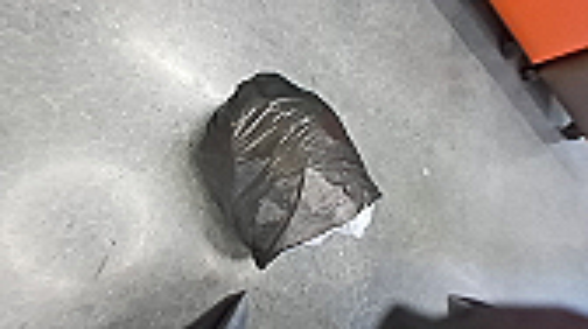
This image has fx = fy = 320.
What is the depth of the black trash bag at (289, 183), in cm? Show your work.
Actual size: about 27.9 cm
Edges: (239, 92), (317, 233)
Apparent size = sqrt((317 - 239)^2 + (233 - 92)^2) = 161 px
Distance = focal length * actual size / apparent size = 320 * 27.9 / 161 = 55.5 cm
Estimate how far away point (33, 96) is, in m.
0.53
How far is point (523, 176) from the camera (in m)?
1.41
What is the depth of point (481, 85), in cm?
129.9
